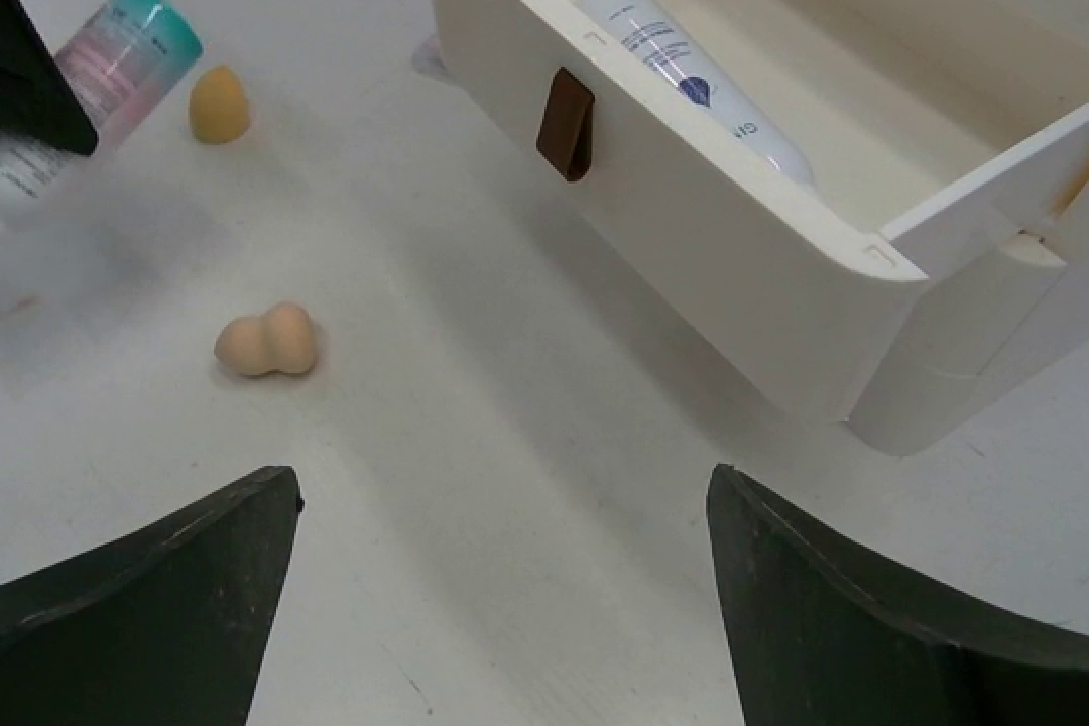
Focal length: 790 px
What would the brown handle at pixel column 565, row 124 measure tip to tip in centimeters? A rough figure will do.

3 cm.

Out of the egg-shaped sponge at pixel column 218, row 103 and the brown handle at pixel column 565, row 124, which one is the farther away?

The egg-shaped sponge.

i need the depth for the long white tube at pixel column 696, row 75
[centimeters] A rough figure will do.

29 cm.

